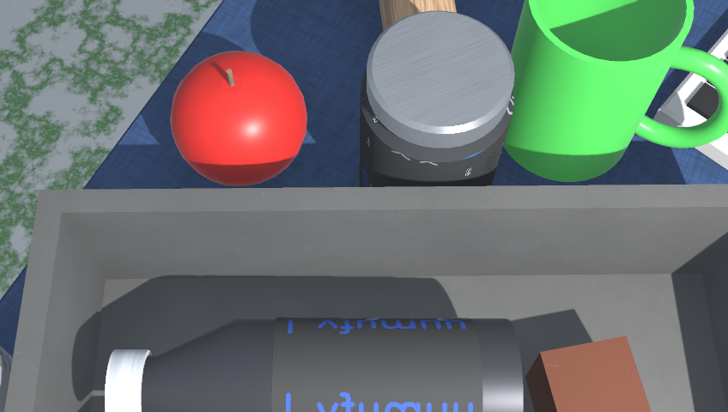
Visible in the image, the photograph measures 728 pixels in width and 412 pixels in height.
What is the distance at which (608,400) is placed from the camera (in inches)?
14.59

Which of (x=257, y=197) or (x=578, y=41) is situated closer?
(x=257, y=197)

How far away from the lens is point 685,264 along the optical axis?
425mm

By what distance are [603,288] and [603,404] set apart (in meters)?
0.075

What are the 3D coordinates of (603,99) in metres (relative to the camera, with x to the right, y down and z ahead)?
(0.101, -0.045, 0.392)

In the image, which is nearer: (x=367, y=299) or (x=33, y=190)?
(x=367, y=299)

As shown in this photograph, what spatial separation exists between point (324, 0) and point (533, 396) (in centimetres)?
24.2

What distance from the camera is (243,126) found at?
40.9cm

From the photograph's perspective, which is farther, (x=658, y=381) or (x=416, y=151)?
(x=658, y=381)

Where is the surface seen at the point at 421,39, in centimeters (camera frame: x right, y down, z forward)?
(2.3, -6.6, 36.9)

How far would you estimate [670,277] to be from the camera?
434mm

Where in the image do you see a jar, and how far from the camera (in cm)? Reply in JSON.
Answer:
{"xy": [434, 103], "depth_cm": 35.6}

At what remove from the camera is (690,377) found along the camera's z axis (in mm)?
413

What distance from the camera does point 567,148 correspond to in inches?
16.93

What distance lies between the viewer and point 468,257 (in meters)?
0.414

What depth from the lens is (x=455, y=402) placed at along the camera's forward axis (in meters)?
0.337

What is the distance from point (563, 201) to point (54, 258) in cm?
20.2

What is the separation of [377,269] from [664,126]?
15.4 centimetres
